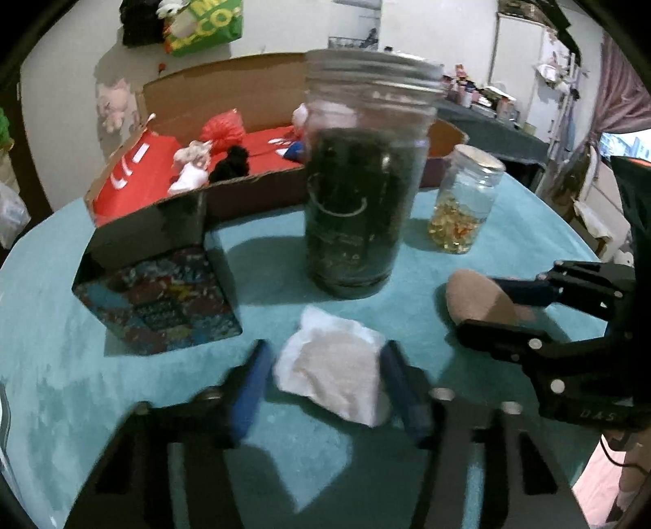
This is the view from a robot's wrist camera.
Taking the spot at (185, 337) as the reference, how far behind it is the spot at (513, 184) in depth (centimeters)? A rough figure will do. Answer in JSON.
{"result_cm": 19}
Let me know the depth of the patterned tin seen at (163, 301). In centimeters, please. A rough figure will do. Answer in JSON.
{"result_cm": 9}
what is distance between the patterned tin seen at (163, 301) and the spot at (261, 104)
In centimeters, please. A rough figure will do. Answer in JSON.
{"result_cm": 37}
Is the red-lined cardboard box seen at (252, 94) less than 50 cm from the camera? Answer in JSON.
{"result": true}
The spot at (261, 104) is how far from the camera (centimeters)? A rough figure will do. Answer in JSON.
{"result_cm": 31}
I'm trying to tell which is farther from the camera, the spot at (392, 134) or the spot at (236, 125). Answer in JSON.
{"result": "spot at (236, 125)"}
